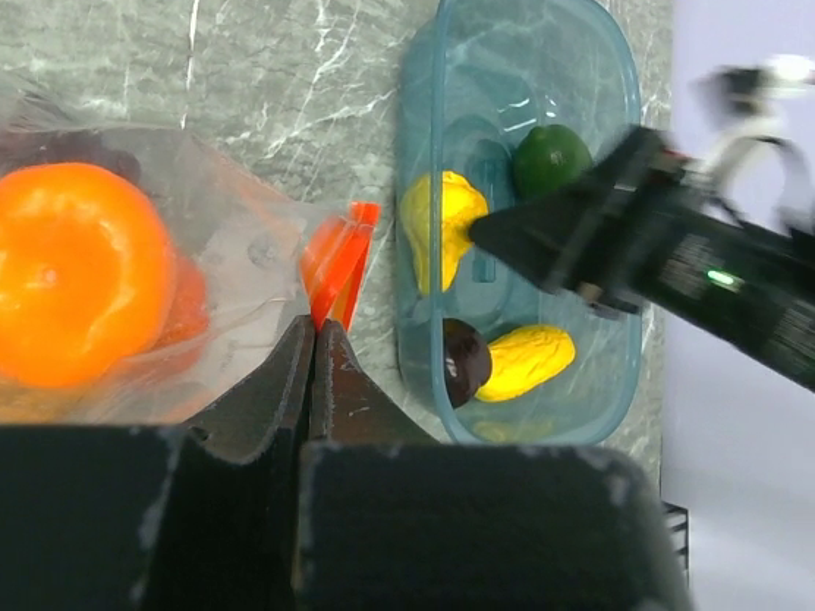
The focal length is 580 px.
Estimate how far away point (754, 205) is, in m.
0.66
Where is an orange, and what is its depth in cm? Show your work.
Position in the image: (60, 263)
Edges: (3, 177), (113, 364)
Size in the image = sqrt((113 - 3)^2 + (364 - 177)^2) = 217 px
Physical size ≈ 8.0 cm
Depth = focal length * physical size / size in the image = 580 * 8.0 / 217 = 21.4 cm
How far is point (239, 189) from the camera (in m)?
0.37
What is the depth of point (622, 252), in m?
0.31
